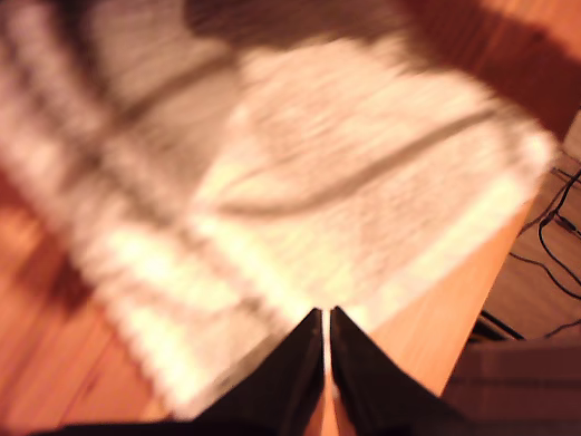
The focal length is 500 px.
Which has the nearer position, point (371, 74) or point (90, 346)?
point (90, 346)

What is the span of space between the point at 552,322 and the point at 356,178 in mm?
1049

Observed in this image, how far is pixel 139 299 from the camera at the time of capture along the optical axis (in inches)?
6.46

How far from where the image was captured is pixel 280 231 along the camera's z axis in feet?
0.594

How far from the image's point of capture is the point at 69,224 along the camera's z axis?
0.162 metres

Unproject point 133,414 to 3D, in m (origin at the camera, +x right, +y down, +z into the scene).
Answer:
(-0.048, 0.060, 0.157)

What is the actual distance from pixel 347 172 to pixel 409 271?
0.045 m

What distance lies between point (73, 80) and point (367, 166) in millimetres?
107

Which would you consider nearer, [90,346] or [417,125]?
[90,346]

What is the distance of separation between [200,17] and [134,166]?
0.061 metres

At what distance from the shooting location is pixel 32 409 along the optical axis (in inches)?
5.92

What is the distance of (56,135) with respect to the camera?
0.543ft

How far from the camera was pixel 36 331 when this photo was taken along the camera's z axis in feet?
0.507

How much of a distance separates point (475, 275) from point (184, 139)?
124 millimetres

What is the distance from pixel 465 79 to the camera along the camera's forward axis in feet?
0.704

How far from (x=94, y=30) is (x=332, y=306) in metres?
0.126

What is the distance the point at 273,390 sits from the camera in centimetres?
8.9

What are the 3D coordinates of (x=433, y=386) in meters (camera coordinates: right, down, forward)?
(0.053, 0.063, 0.187)

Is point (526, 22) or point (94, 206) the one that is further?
point (526, 22)

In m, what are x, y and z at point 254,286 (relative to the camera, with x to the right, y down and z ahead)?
(-0.012, 0.024, 0.175)

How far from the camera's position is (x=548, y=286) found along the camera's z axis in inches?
42.40
